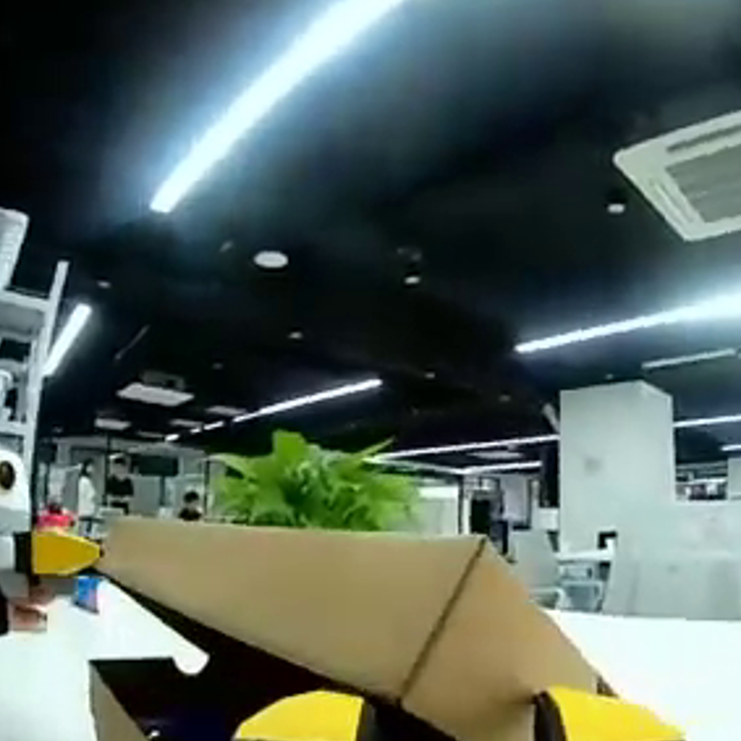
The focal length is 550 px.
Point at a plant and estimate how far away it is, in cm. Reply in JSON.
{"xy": [297, 485], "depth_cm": 85.5}
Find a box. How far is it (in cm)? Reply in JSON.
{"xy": [425, 627], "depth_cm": 10.4}
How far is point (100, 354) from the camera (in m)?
4.517
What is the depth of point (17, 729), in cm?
29.6
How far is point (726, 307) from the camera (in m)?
3.280
